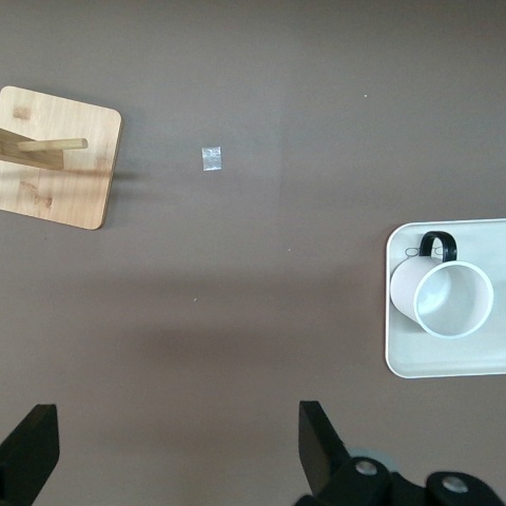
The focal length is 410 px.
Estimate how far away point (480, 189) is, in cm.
54.3
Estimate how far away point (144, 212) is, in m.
0.55
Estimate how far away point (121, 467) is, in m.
0.60
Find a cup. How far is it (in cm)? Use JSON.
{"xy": [446, 294], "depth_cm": 56.2}
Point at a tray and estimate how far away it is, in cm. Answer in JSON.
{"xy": [504, 247], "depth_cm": 55.2}
